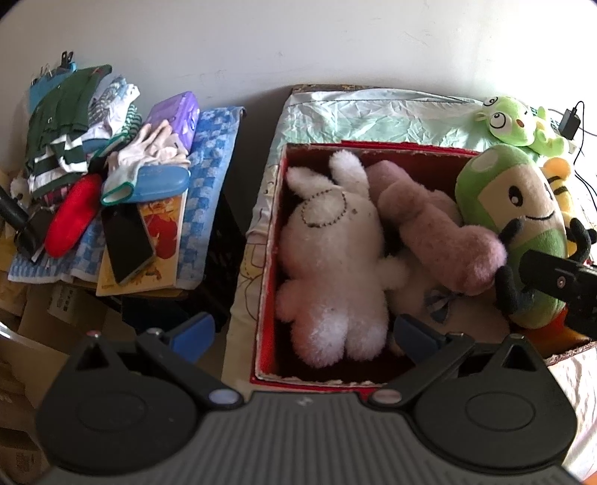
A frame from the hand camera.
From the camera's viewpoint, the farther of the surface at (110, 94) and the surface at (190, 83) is the surface at (190, 83).
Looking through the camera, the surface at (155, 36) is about 396 millimeters away.
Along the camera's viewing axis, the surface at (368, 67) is 478 millimeters out.
